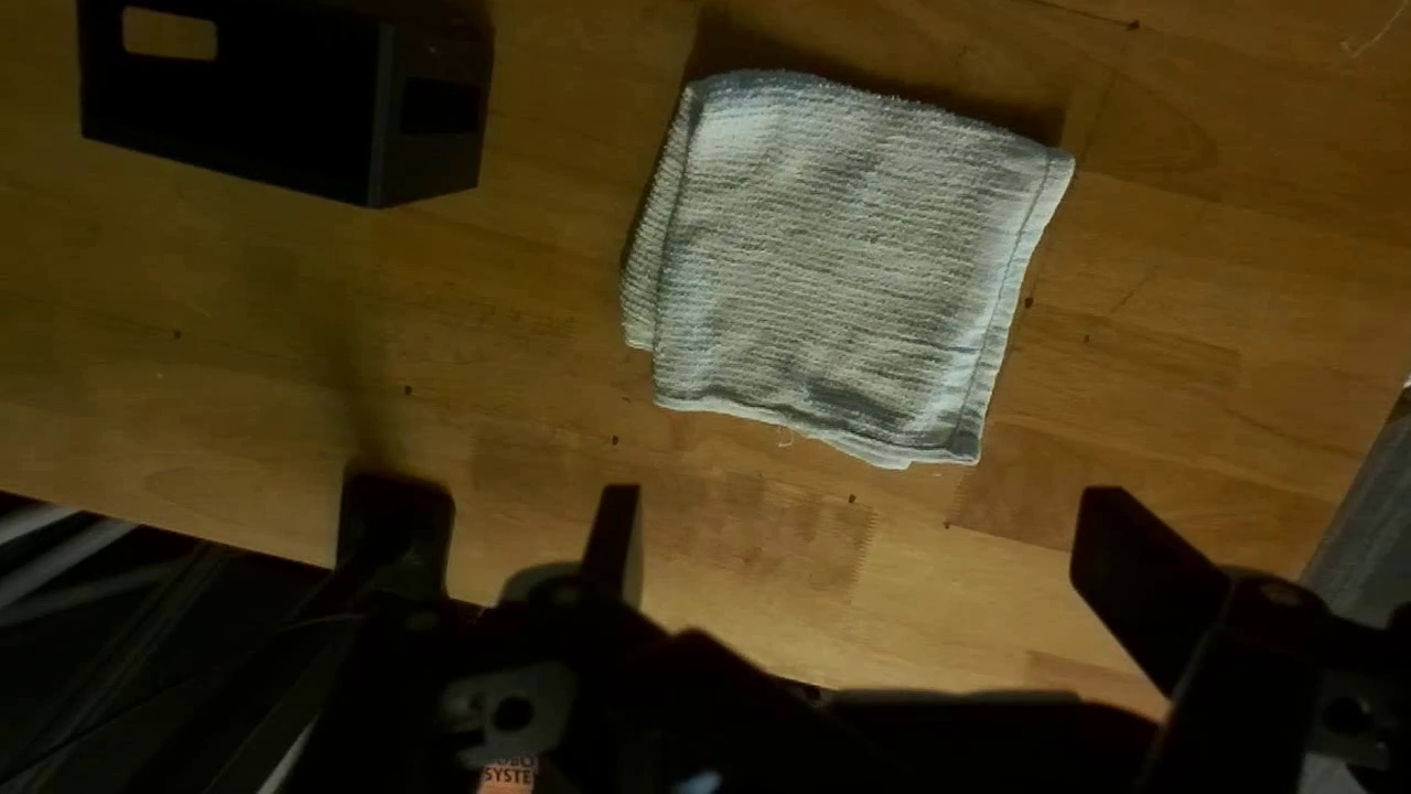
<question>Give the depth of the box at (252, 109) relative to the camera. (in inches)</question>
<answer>The box at (252, 109) sits about 15.5 inches away.</answer>
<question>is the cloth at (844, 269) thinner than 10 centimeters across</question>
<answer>No</answer>
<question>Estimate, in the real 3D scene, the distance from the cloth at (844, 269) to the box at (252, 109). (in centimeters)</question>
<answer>Roughly 31.8 centimeters in a straight line.</answer>
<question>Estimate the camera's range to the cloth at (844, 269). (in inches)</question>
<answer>Around 18.6 inches.</answer>
